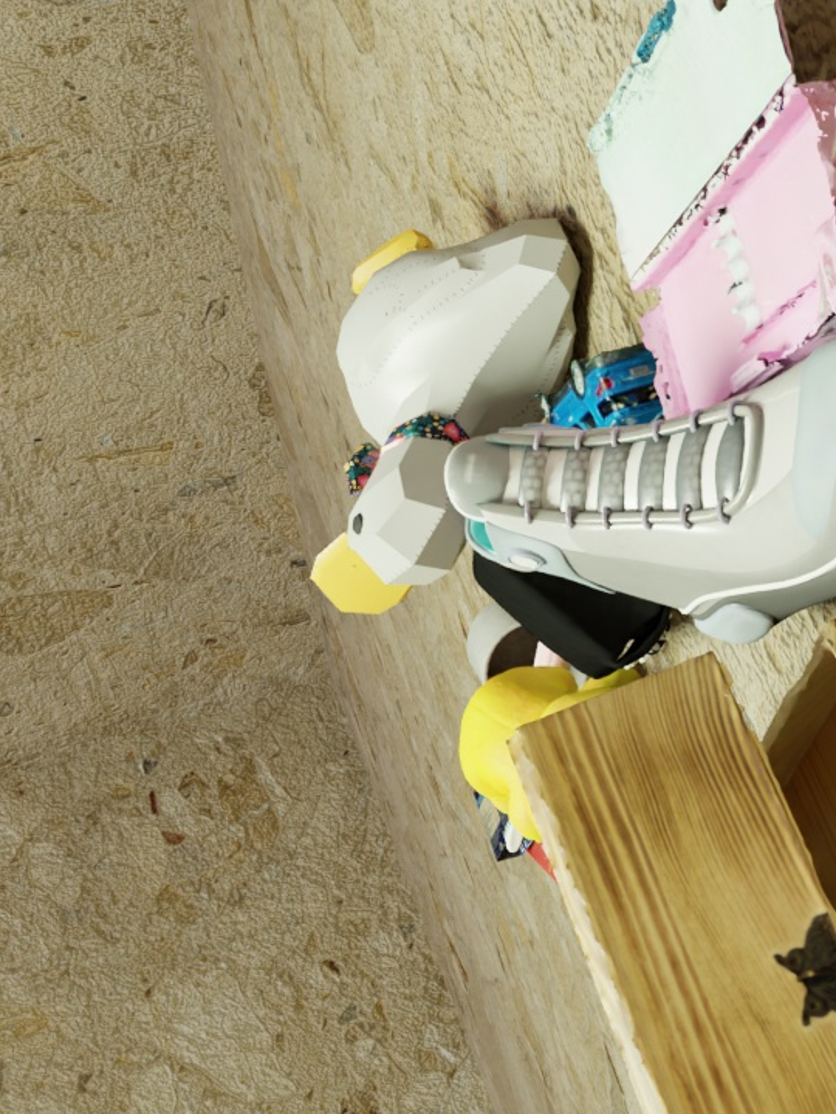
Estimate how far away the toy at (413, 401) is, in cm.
87.9
